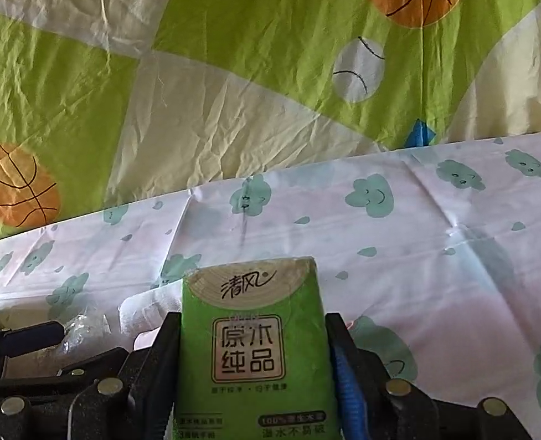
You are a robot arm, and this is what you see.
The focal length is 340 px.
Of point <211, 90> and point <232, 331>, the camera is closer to point <232, 331>.
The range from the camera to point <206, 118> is 36 centimetres.
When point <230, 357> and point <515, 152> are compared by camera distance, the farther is point <515, 152>.
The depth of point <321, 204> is 31 centimetres.
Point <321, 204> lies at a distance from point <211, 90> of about 17 centimetres.
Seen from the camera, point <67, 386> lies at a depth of 13 centimetres.
